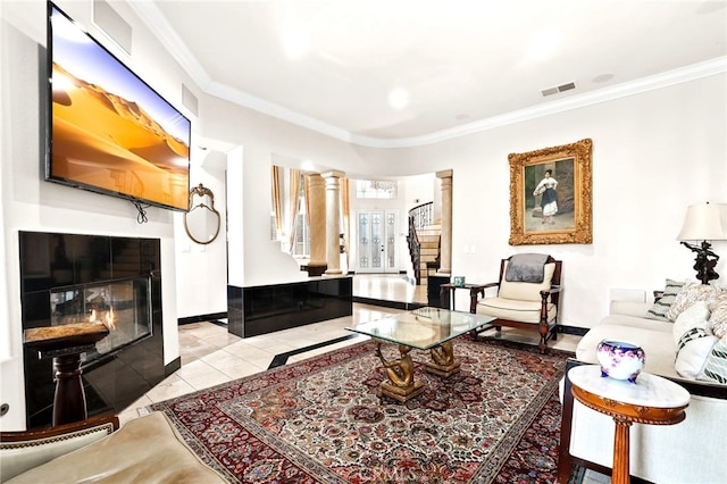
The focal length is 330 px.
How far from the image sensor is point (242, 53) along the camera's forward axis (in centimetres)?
327

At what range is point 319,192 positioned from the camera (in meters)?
6.38

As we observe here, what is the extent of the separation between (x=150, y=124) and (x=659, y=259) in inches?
209

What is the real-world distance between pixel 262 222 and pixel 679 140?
16.5ft

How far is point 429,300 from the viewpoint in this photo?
5.77 meters

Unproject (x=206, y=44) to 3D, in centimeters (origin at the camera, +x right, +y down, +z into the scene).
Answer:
(-150, -188, 311)

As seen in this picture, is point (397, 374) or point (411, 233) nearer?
point (397, 374)

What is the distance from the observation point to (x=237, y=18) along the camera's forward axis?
2750 millimetres

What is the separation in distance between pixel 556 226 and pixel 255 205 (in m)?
4.06

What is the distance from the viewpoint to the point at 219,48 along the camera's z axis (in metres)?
3.17

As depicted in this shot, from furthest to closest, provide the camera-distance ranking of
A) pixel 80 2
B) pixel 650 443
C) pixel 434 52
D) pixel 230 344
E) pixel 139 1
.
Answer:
1. pixel 230 344
2. pixel 434 52
3. pixel 139 1
4. pixel 80 2
5. pixel 650 443

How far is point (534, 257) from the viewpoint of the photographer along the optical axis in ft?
14.2

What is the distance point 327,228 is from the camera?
653cm

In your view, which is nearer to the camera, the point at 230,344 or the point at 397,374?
the point at 397,374

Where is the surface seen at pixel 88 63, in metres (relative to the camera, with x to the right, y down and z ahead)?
(-1.61, -1.04, 1.90)

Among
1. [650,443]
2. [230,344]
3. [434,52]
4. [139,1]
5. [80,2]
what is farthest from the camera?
[230,344]

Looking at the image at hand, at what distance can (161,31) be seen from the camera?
2.80 m

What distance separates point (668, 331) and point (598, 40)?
2.67m

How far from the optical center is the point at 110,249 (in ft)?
7.48

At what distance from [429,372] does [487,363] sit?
2.24ft

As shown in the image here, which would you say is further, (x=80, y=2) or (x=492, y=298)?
(x=492, y=298)

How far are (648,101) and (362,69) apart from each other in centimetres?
338

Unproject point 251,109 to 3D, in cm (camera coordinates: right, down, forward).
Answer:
(-148, -174, 430)
